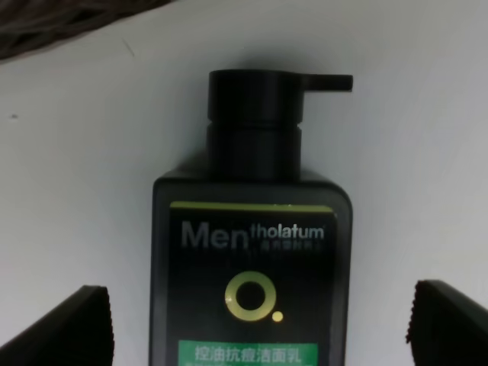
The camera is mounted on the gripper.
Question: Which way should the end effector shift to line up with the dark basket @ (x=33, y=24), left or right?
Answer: Left.

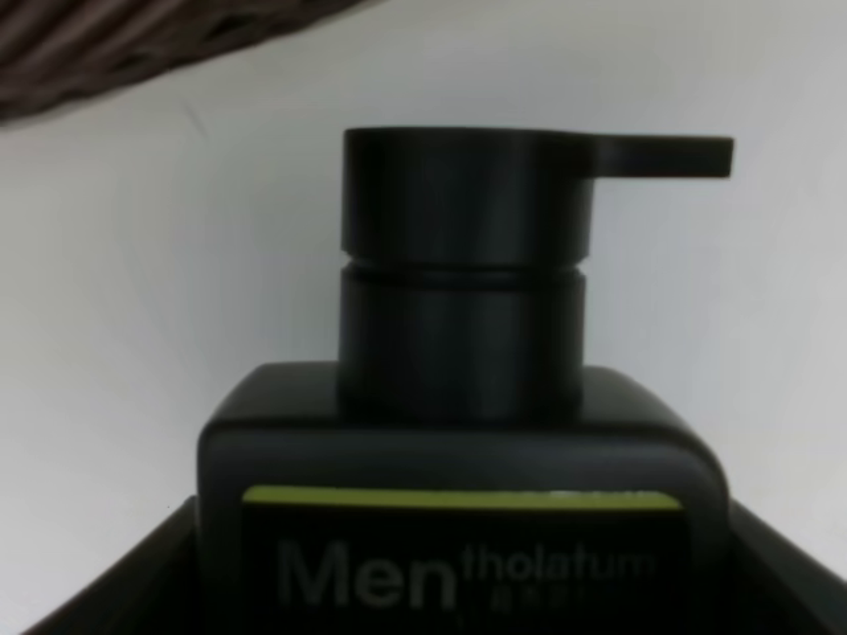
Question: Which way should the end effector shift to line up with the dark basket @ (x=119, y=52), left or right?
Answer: Left.

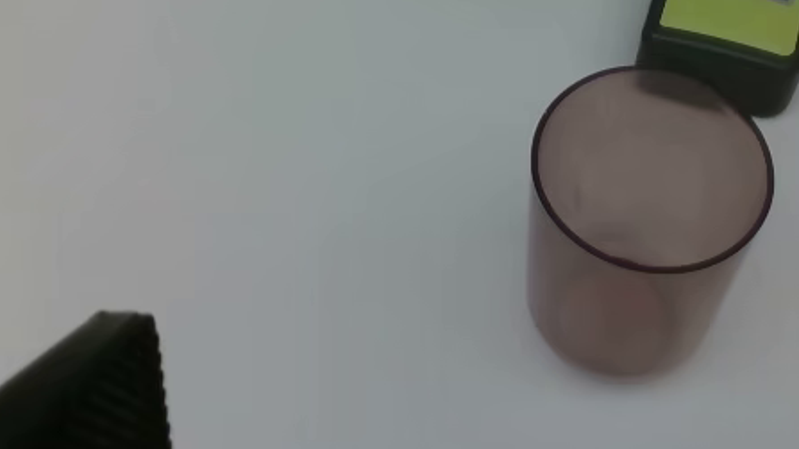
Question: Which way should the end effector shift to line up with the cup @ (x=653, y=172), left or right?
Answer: Right.

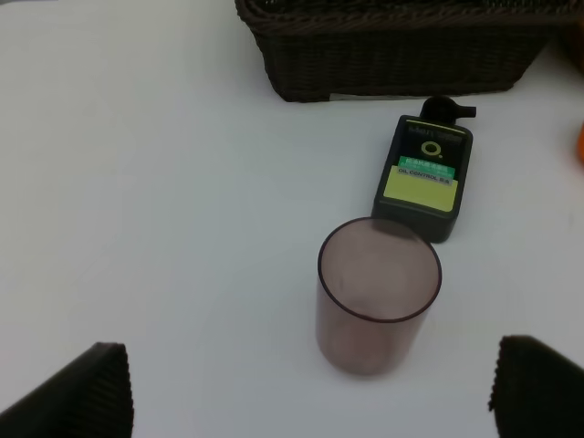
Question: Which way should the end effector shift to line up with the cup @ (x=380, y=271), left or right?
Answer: Right.

